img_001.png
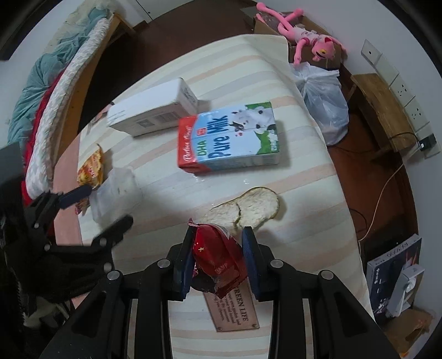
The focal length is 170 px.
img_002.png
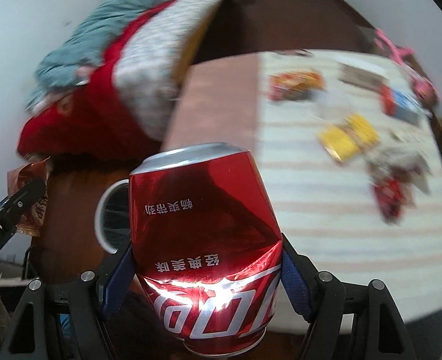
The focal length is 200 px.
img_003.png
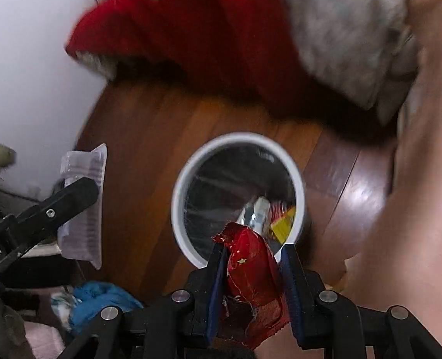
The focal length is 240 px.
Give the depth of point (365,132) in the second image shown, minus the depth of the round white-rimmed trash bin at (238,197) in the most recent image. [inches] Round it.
-12 inches.
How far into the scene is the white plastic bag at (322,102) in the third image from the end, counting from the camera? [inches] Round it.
18 inches.
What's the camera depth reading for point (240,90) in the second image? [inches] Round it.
15 inches.
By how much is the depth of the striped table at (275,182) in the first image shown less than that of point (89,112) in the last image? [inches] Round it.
47 inches.
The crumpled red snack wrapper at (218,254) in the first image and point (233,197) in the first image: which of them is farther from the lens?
Point (233,197) in the first image.
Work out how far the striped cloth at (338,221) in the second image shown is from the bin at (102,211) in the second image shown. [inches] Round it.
27 inches.
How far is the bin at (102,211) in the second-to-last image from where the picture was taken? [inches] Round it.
24 inches.
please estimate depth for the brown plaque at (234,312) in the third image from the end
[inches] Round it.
5 inches.
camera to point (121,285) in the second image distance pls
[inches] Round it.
3 inches.
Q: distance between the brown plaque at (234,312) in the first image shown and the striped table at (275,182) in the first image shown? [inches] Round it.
5 inches.
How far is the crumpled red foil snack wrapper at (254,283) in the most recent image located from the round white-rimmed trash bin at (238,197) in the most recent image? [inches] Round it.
19 inches.
